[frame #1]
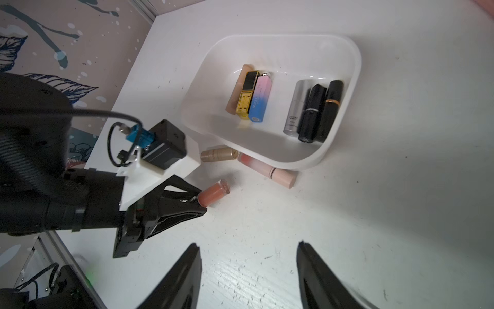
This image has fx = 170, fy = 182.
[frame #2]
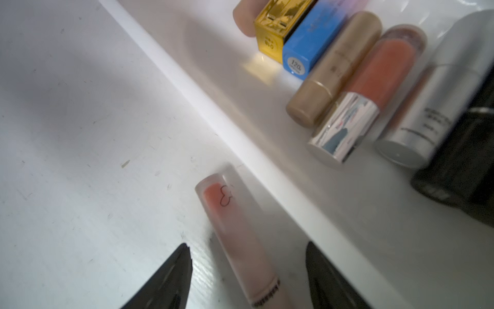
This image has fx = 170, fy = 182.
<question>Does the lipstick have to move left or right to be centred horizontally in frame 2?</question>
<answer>left</answer>
